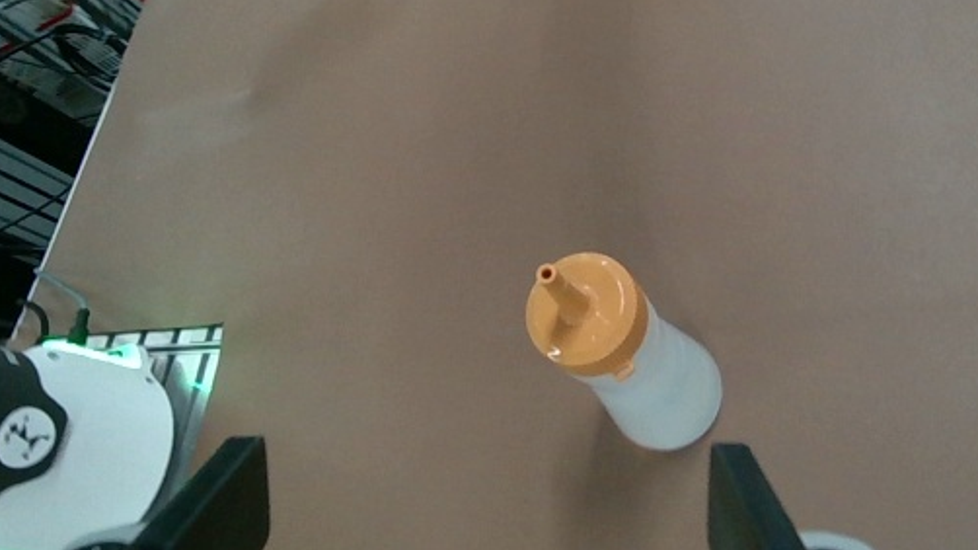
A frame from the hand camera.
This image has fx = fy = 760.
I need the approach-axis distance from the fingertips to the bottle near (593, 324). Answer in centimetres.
15.6 cm
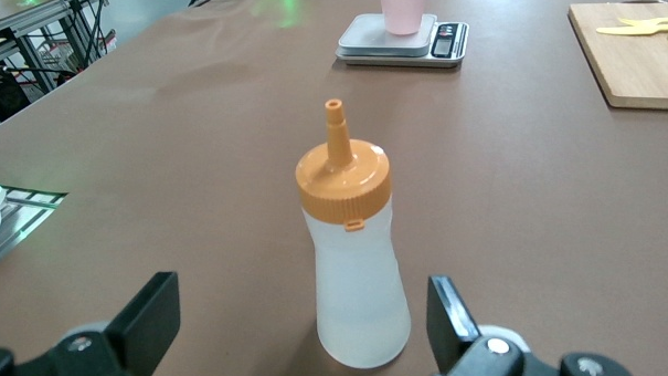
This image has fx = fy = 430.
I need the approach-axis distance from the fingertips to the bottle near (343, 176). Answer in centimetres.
6.8 cm
